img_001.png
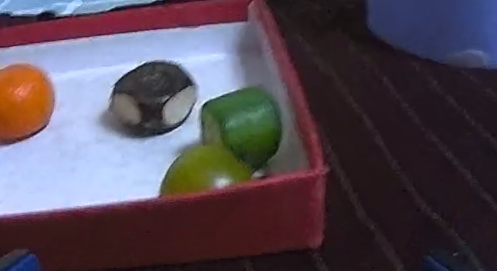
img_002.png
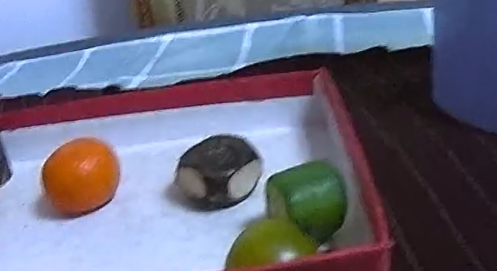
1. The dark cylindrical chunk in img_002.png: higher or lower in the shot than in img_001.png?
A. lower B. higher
A
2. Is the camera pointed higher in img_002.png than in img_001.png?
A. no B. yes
B
